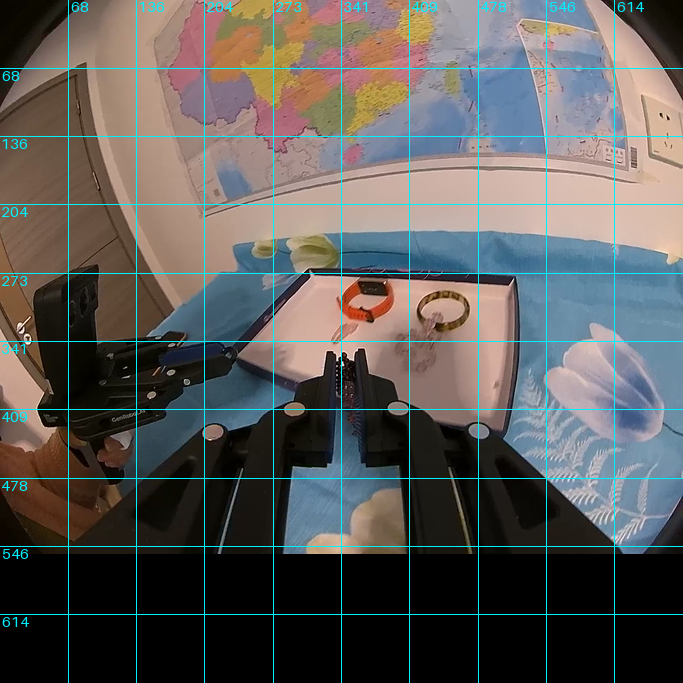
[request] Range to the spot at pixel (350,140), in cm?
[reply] Depth: 34.4 cm.
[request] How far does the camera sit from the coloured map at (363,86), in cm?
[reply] The coloured map at (363,86) sits about 27.5 cm away.
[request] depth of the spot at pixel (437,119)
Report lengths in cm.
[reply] Estimated at 26.6 cm.
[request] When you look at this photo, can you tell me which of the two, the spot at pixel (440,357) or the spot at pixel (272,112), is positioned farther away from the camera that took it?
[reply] The farther one is the spot at pixel (272,112).
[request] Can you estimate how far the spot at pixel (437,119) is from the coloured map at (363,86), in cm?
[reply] Straight line: 11.3 cm.
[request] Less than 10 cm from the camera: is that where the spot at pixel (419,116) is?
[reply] No.
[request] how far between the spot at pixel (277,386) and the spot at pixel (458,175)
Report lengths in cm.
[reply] Roughly 34.7 cm.
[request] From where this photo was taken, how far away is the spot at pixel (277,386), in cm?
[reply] About 26.8 cm.
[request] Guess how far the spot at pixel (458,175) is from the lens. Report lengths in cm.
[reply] Approximately 30.1 cm.
